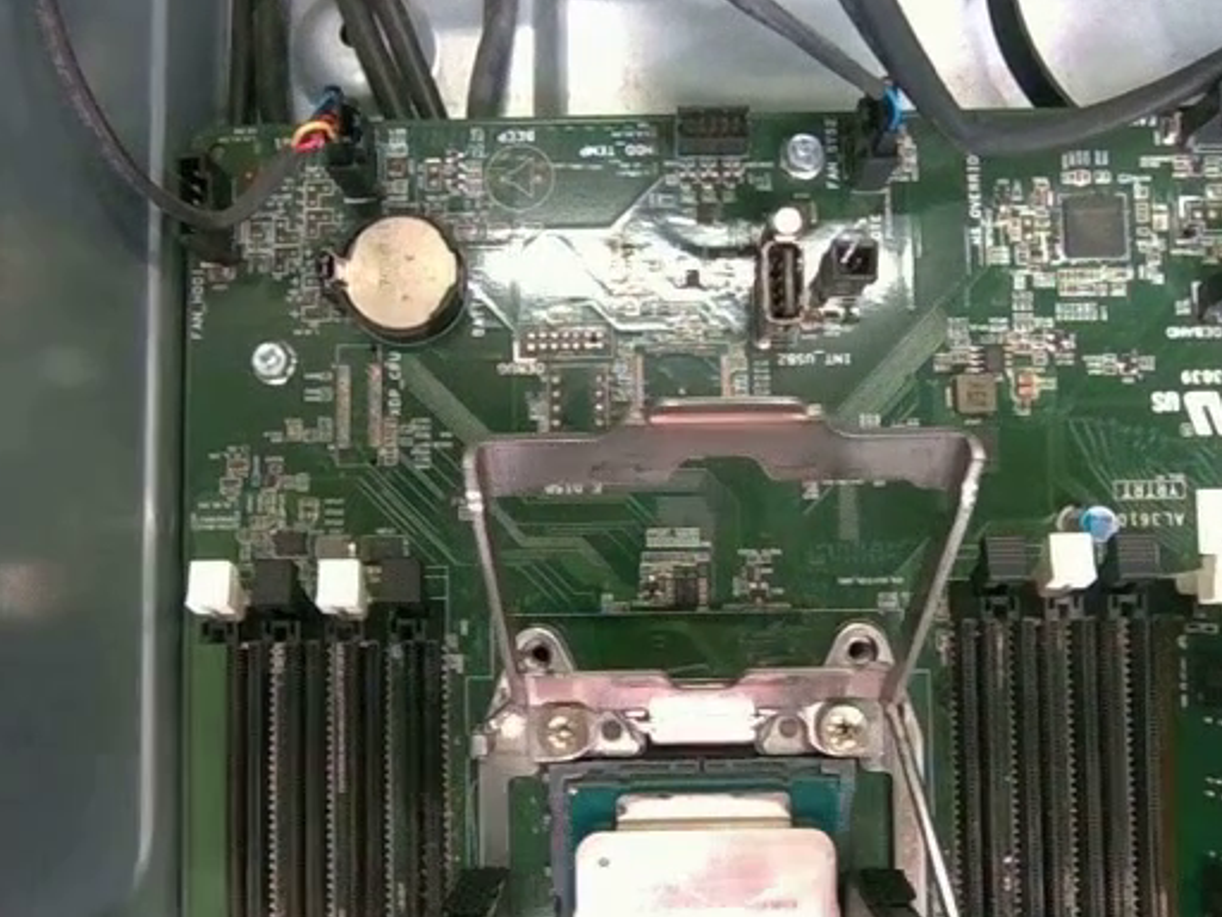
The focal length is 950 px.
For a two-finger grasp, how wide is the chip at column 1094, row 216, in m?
Around 0.011 meters across.

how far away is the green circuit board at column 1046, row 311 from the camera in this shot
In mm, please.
167 millimeters from the camera.

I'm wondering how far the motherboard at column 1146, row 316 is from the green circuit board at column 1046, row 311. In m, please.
About 0.018 meters, straight-line.

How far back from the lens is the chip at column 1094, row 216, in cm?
Approximately 16.7 centimeters.

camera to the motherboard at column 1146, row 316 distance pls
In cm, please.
Depth: 16.6 centimeters.

